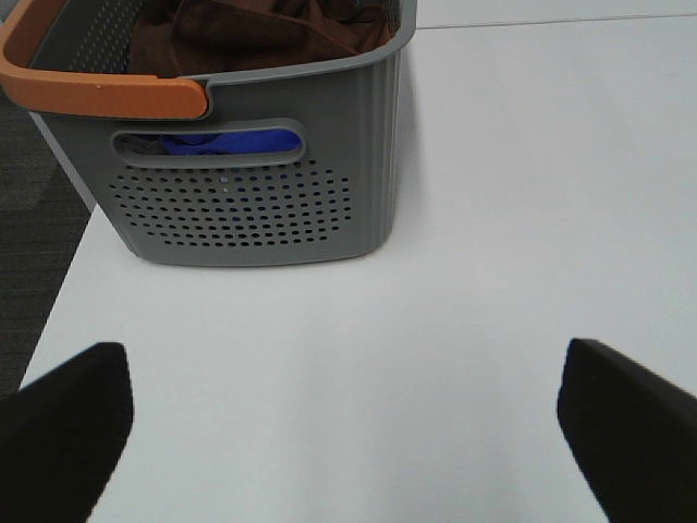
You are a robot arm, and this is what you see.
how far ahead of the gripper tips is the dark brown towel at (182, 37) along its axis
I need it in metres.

0.414 metres forward.

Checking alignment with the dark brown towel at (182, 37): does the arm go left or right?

Pretty sure it's left.

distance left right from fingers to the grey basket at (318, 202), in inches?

Something like 0.6 inches left.

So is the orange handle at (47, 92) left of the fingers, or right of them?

The answer is left.

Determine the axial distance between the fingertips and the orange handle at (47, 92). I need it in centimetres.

I'd say 21.8 centimetres.

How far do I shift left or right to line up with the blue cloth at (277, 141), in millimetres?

That's 41 millimetres left.

